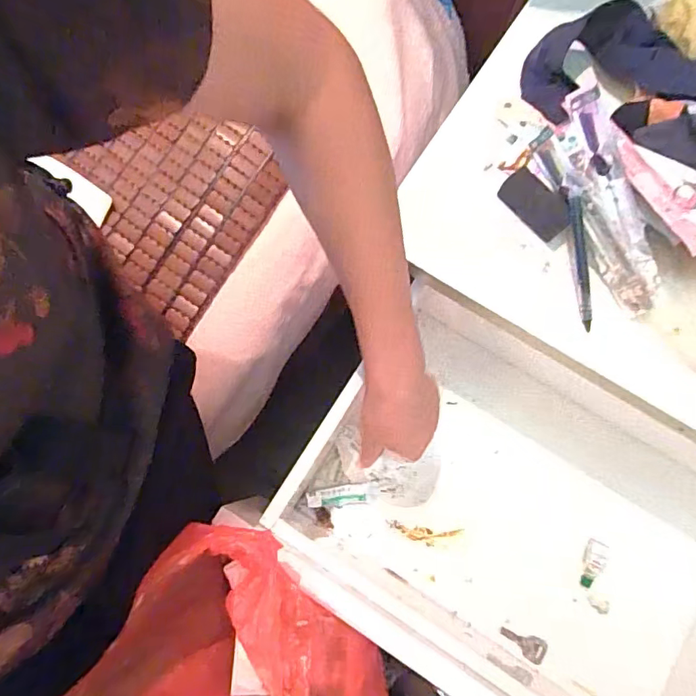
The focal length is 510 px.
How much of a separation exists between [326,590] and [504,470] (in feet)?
0.868

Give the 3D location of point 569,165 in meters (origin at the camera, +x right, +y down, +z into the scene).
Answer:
(0.189, -0.156, 0.434)

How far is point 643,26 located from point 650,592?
0.567 meters

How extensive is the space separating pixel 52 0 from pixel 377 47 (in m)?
0.460

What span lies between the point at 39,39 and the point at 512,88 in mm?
419

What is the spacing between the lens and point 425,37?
0.596 m

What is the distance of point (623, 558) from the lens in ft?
1.852

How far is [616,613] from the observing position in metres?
0.547

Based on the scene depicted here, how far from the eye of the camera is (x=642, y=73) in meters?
0.476

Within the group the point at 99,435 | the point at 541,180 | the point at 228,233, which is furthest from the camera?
the point at 228,233

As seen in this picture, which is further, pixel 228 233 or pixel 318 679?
pixel 228 233

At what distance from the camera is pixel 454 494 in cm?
57.9

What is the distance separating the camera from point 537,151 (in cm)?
44.7

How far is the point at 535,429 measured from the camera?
596 mm

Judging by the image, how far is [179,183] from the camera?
21.57 inches

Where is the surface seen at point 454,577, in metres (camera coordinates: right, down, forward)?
(0.117, 0.252, 0.557)

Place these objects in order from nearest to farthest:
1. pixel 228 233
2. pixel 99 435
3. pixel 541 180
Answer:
1. pixel 99 435
2. pixel 541 180
3. pixel 228 233

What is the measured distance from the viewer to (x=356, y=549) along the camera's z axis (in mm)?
561

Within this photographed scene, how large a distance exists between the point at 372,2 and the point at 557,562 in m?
0.649

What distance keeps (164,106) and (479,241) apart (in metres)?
0.296

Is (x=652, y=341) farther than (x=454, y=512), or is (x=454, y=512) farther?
(x=454, y=512)

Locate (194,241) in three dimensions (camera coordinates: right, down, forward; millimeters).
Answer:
(-165, -115, 544)

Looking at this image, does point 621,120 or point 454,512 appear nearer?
point 621,120
